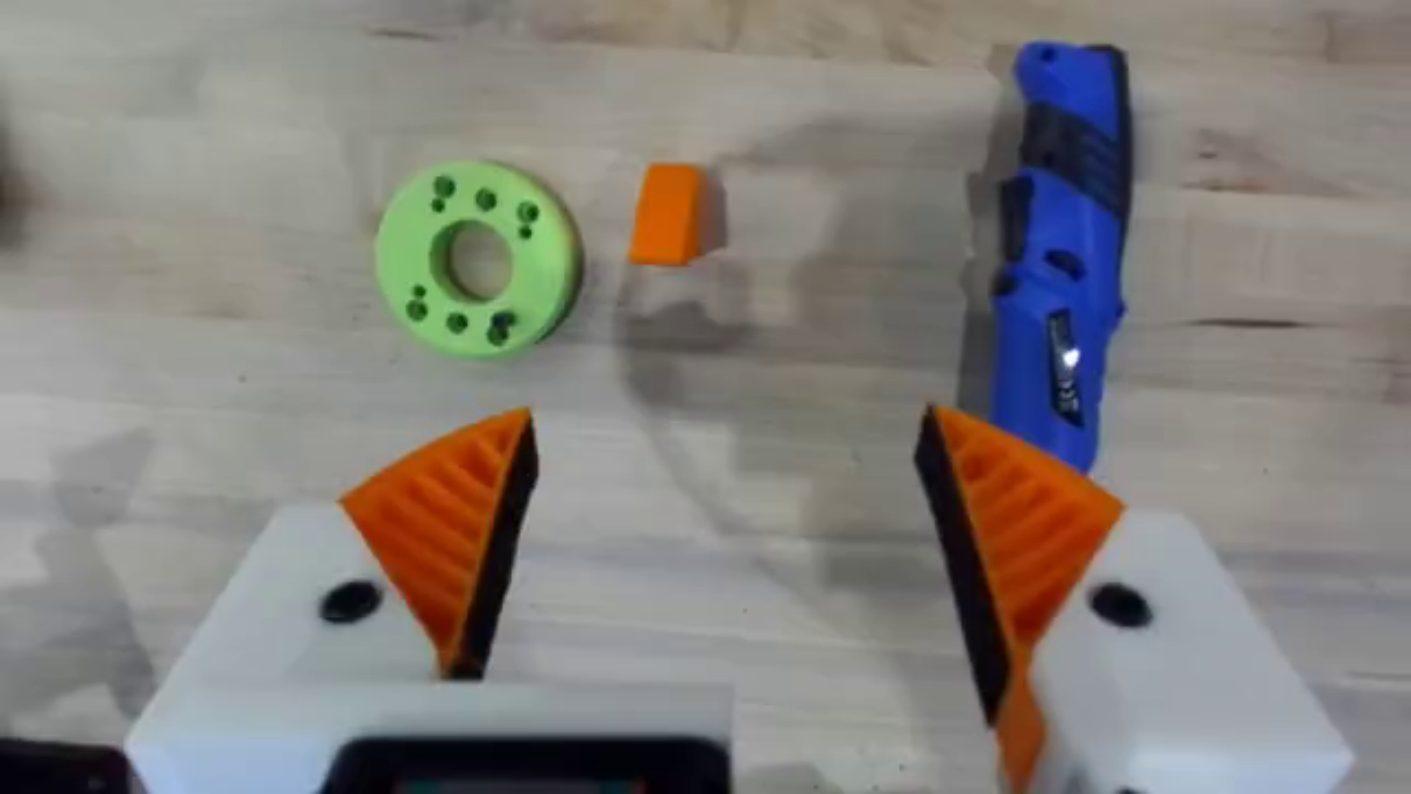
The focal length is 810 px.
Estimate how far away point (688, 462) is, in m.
0.396
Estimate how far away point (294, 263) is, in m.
0.385
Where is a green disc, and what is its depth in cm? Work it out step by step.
Location: (468, 190)
Opposite edges: (378, 259), (578, 259)
Apparent size = 578 - 378 = 200 px
Real size ≈ 9.0 cm
Distance from the camera = focal length * real size / apparent size = 810 * 9.0 / 200 = 36.5 cm
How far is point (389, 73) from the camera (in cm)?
36.7
